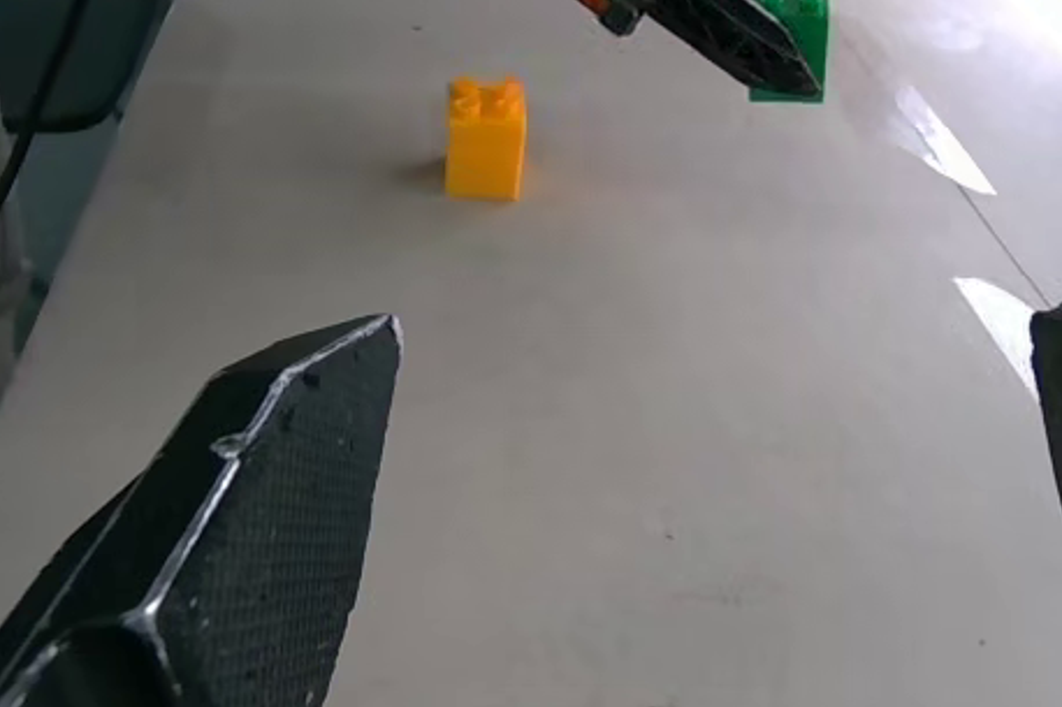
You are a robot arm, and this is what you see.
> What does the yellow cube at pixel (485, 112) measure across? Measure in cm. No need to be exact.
Best guess: 3 cm.
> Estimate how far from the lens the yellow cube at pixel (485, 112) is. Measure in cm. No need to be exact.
37 cm from the camera.
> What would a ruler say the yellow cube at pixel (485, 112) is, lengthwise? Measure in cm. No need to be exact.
Around 5 cm, longest side.
